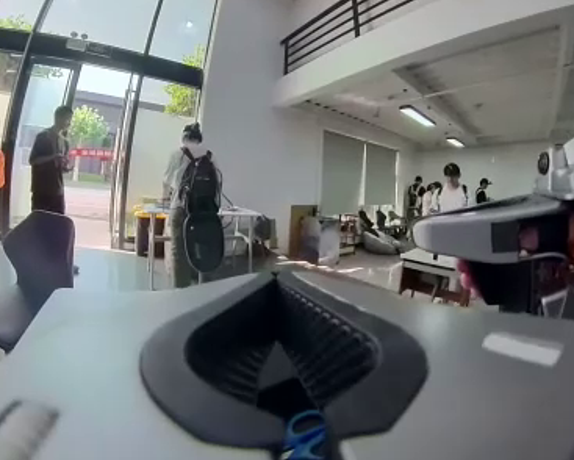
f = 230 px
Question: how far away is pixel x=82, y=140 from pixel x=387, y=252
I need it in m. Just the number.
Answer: 6.087

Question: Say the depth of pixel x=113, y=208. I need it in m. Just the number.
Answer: 2.860

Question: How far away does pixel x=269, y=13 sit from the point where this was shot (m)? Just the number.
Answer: 3.180

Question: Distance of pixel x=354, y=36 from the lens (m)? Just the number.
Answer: 2.421

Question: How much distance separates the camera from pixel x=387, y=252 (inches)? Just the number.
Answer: 211.6

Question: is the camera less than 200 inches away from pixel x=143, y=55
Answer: yep

